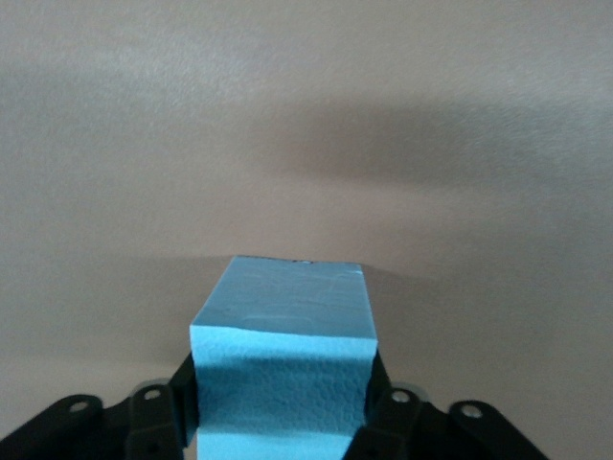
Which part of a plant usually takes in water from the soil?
The roots usually take in water from the soil.

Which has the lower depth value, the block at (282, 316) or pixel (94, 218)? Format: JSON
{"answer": "block at (282, 316)"}

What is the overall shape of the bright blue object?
A rectangular block

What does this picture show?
A light blue block sits between two black gripper fingers in front of a plain, pale greyish surface with soft shadows.

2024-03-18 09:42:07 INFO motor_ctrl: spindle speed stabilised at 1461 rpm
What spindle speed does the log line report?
1461 rpm

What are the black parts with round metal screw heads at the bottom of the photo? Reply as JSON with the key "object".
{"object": "gripper fingers"}

